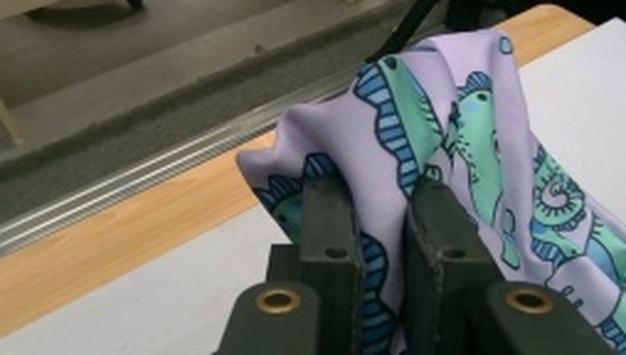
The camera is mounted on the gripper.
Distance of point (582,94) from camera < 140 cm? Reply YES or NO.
YES
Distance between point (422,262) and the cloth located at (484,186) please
I get 4.2 cm.
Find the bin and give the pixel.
I can't find the bin in this picture.
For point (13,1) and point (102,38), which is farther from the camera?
The farther one is point (102,38).
